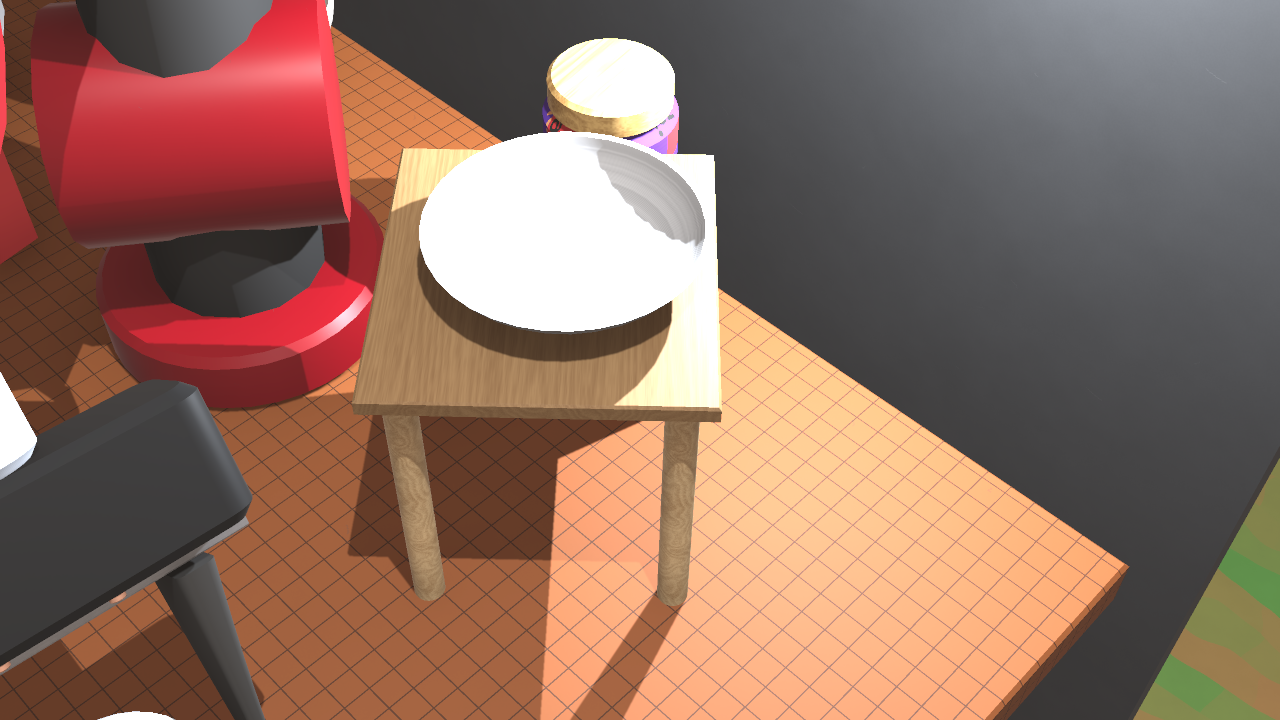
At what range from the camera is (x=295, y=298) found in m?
0.679

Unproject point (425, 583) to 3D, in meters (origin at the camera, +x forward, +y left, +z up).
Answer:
(0.598, 0.090, -0.094)

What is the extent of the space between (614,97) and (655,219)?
0.275ft

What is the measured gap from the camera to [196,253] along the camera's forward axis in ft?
2.098

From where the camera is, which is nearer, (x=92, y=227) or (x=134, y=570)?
(x=134, y=570)

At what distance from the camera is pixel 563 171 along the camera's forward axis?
56.8cm

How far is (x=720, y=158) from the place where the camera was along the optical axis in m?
0.914

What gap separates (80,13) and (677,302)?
278 mm

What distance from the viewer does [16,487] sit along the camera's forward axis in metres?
0.376

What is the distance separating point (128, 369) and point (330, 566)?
15.5 cm

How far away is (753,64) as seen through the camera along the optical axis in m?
0.843

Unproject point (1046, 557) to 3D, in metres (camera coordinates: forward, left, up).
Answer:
(0.628, -0.179, -0.087)

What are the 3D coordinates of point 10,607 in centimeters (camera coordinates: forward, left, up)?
(37.5, 16.5, -6.5)

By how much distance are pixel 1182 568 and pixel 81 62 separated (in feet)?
2.067

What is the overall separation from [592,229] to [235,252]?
7.25 inches

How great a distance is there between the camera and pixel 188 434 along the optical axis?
1.320 ft

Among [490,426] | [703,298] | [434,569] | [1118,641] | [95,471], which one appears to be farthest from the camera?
[1118,641]

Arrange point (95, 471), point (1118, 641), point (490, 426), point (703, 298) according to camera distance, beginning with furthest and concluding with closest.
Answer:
point (1118, 641)
point (490, 426)
point (703, 298)
point (95, 471)

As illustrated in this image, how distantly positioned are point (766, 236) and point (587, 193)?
0.371m

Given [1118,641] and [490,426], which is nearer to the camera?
[490,426]

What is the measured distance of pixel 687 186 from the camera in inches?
21.59

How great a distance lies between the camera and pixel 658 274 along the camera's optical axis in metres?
0.537
